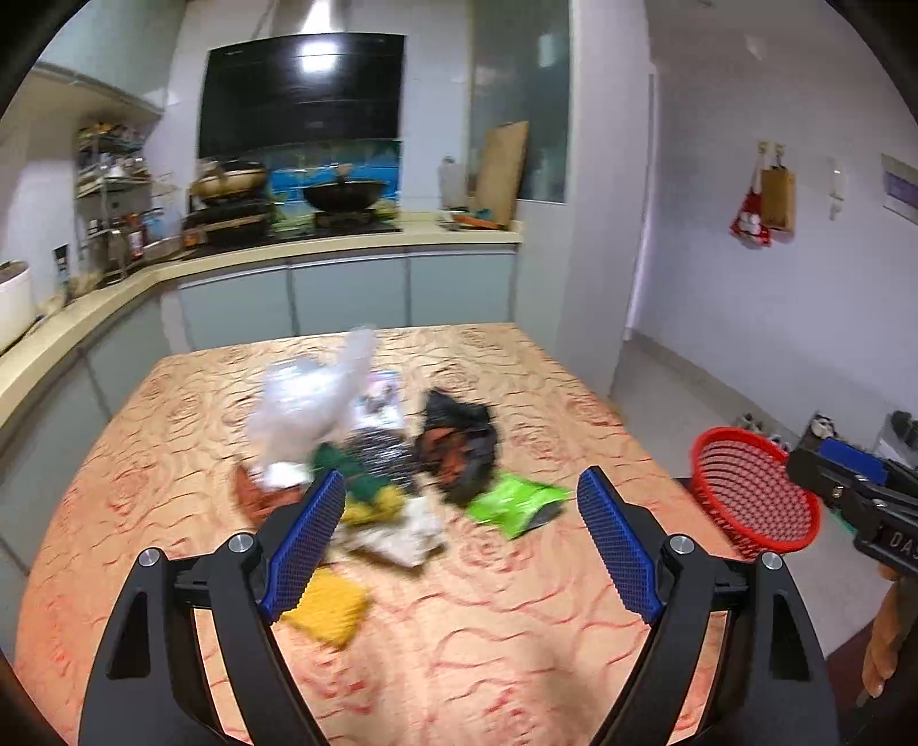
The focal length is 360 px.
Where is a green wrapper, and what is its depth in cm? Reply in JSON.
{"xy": [516, 502], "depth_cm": 24.6}
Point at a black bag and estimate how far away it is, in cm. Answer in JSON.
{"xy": [461, 444], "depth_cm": 26.6}
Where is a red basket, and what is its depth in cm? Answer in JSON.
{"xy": [751, 493], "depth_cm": 35.4}
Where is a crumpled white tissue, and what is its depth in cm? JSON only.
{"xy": [401, 533], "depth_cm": 20.4}
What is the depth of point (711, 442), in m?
0.360
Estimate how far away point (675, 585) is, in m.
0.057
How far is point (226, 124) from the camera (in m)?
0.867
